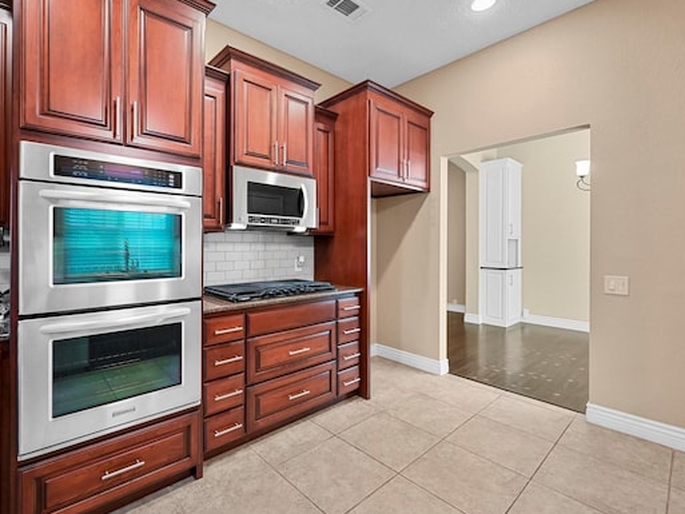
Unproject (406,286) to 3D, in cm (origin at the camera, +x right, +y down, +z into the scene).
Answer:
(72, 34, 408)

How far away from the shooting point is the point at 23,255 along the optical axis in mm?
1366

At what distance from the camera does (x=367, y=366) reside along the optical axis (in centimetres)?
318

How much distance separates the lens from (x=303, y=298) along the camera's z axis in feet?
8.59

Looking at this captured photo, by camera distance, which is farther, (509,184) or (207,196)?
(509,184)

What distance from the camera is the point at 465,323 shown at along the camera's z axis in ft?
20.6

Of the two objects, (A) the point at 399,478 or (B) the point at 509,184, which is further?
(B) the point at 509,184

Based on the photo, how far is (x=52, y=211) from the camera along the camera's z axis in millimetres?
1434

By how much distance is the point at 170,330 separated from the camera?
1845 mm

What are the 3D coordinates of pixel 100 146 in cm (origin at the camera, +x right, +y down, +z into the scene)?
(-123, -56, 159)

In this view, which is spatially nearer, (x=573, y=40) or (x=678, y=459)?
(x=678, y=459)

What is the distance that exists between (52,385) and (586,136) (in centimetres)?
710

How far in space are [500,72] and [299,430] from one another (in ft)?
11.9

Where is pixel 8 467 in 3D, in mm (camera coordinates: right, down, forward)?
(-1529, 964, 1430)

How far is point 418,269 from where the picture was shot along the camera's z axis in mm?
3958

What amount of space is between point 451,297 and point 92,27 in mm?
7048

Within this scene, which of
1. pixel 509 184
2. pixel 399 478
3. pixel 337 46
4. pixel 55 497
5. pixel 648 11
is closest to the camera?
pixel 55 497

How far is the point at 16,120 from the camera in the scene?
1.36 metres

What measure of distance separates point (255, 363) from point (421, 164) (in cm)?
268

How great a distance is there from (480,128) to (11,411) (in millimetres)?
4020

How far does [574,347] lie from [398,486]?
3.94m

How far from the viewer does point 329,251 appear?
3465mm

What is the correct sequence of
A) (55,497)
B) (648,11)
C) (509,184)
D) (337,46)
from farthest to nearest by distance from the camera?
1. (509,184)
2. (337,46)
3. (648,11)
4. (55,497)
